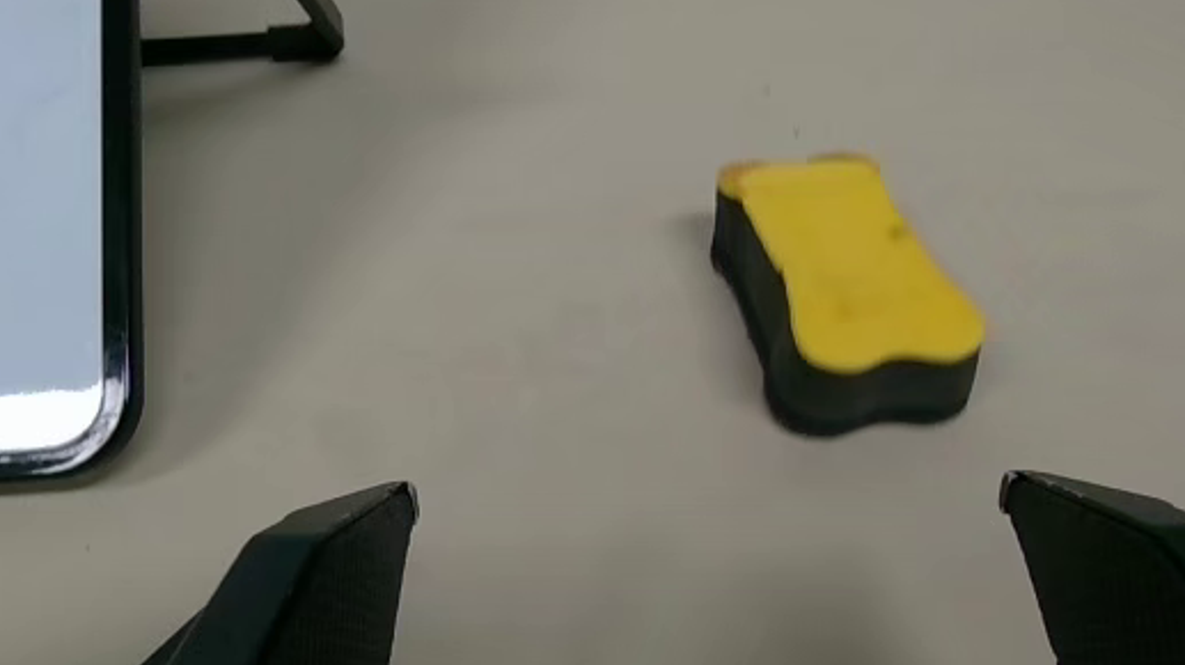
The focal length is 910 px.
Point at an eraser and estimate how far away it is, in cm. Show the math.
Pixel: (851, 294)
Edge pixels: (747, 329), (931, 256)
Size in the image = √((931 - 747)² + (329 - 256)²) = 198 px
True size ≈ 3.9 cm
Depth = focal length · true size / size in the image = 910 · 3.9 / 198 = 17.9 cm
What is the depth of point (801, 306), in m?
0.168
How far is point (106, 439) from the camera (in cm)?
15.7
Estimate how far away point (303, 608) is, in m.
0.071
